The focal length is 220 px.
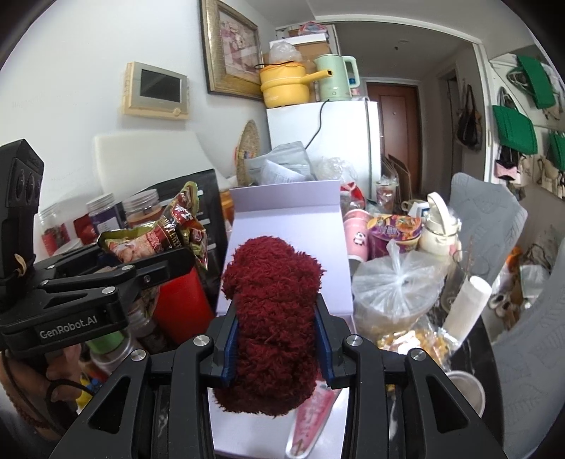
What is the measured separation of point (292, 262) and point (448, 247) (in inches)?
16.78

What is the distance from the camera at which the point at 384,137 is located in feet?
10.043

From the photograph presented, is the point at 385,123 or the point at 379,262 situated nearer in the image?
the point at 379,262

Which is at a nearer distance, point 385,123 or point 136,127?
point 136,127

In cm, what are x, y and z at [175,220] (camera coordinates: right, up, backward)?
(-6.9, 1.4, -13.5)

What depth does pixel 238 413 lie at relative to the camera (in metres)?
0.227

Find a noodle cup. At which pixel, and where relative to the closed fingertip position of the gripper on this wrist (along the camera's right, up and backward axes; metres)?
[393,229], offset (0.255, 0.062, -0.305)

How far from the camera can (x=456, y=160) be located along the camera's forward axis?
1.918 metres

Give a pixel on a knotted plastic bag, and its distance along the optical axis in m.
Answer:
[396,292], 0.278 m

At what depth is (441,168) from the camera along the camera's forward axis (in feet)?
7.642

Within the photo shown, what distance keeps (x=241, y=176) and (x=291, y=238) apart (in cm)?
31.3

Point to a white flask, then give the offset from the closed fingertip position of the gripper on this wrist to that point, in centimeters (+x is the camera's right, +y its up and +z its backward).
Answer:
(440,225), offset (33.0, 6.8, -22.3)

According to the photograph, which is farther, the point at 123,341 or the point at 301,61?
the point at 301,61

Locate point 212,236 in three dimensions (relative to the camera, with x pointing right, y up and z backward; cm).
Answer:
(-12.2, 1.0, -39.5)

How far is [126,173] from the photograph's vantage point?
1.294ft

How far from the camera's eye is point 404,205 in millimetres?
703

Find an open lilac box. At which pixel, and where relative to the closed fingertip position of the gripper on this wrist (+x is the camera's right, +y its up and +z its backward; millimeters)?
(285,225), offset (14, 66, -291)

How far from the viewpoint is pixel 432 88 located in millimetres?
1931

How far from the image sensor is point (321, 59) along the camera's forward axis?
0.717 meters

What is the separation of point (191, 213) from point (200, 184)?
23.7 centimetres

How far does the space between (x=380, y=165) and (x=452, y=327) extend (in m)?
0.794
